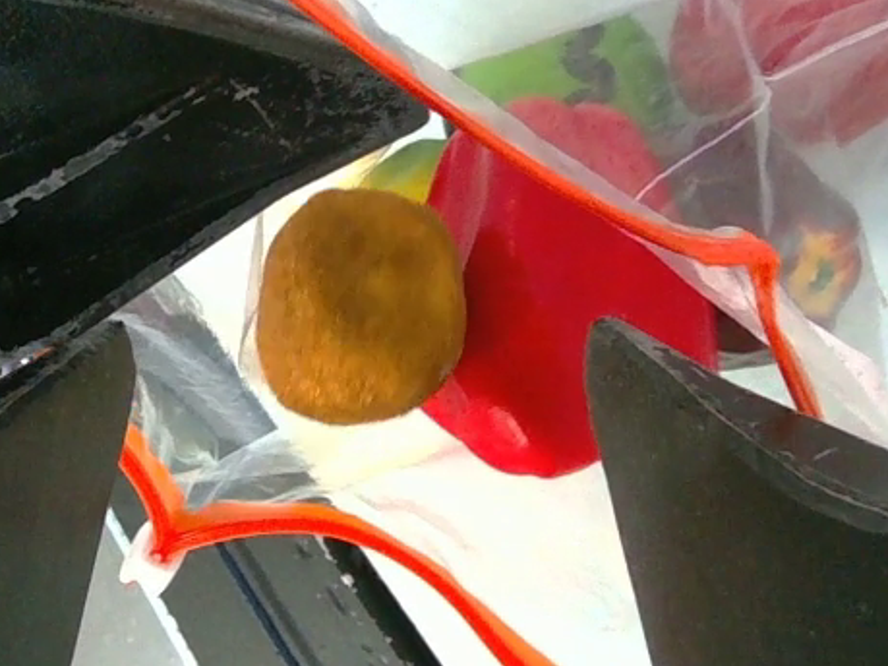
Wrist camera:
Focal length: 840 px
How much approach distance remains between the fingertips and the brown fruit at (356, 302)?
17mm.
